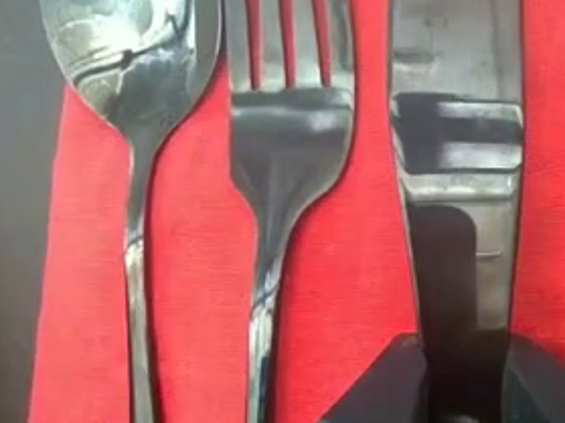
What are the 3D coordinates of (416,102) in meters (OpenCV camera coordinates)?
(0.021, -0.017, 0.102)

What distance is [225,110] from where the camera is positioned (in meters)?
0.13

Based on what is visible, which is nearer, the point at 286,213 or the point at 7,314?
the point at 286,213

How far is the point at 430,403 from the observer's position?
0.309 ft

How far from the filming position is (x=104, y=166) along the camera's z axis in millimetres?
137

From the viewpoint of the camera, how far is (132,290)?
13.0 centimetres

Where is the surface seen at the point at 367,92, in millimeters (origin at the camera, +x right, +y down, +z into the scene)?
(16, -22, 120)

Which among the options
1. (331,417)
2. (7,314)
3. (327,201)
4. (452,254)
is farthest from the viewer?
(7,314)

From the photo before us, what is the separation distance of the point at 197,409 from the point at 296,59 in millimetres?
67

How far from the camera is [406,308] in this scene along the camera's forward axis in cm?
11.1

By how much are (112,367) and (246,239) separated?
3.5 centimetres

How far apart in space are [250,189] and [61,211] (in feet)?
0.13

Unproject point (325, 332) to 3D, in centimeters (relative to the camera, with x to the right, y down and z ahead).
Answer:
(0.8, 2.2, 11.6)

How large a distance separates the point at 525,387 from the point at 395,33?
0.191 feet

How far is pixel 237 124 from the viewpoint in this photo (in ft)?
0.42

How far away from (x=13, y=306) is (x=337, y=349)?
82 millimetres

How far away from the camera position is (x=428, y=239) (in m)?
0.10

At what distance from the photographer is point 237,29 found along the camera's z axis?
13.0 cm

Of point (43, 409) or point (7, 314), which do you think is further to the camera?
point (7, 314)

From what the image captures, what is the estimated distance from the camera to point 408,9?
0.343 ft

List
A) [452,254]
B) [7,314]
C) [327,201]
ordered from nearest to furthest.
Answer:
[452,254] < [327,201] < [7,314]

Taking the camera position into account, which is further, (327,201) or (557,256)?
(327,201)

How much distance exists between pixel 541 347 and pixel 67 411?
0.292ft
